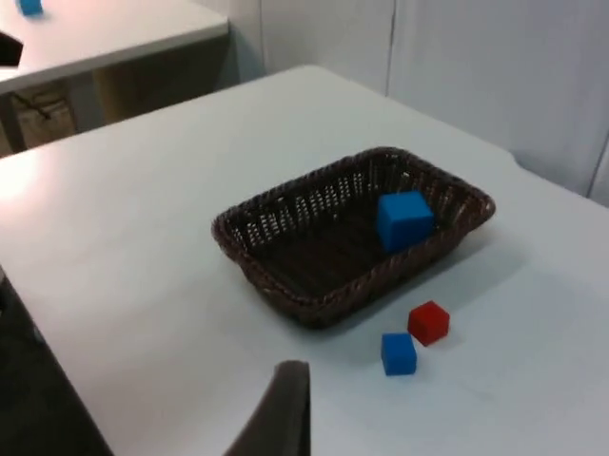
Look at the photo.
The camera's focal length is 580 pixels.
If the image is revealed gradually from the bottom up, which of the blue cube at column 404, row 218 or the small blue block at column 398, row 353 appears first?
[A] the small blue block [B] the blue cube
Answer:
A
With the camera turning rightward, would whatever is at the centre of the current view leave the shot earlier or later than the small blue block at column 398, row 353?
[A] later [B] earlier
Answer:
B
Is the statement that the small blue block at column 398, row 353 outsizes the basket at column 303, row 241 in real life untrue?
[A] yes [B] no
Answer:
A
